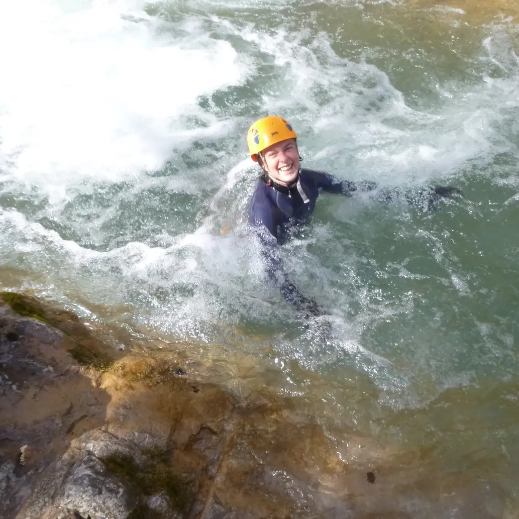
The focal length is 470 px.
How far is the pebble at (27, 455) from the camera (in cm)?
324.0
